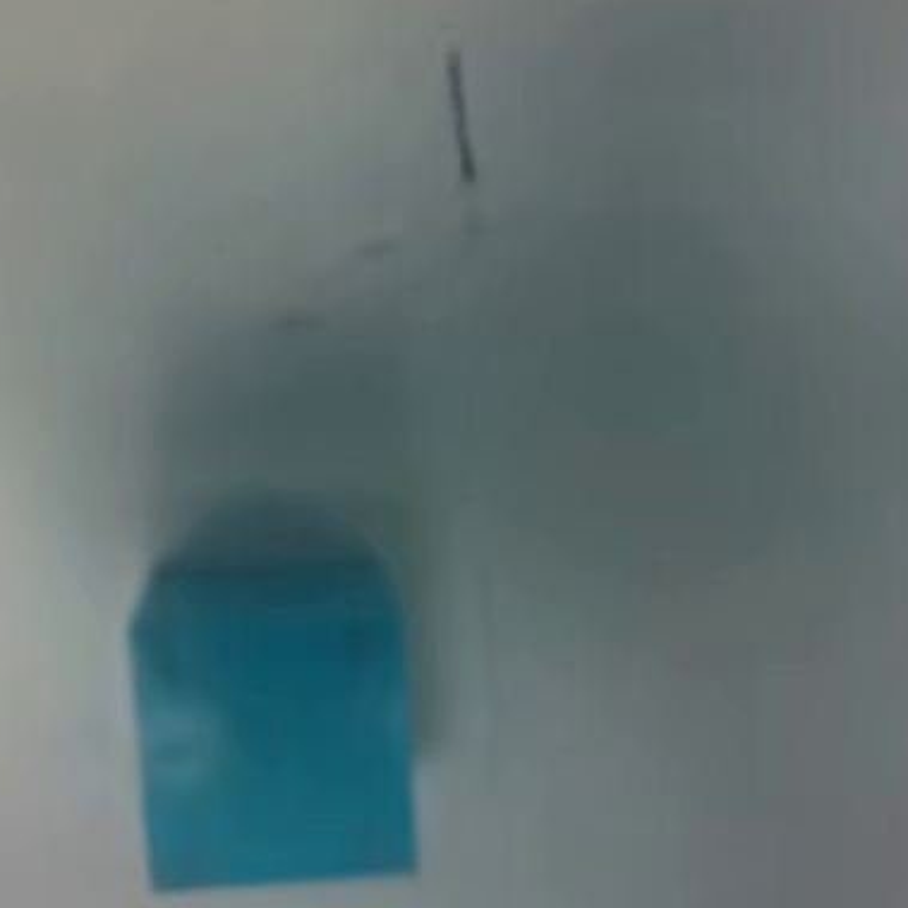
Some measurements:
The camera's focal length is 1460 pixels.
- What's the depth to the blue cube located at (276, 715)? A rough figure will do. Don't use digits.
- twenty-one centimetres
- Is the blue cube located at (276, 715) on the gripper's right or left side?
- left
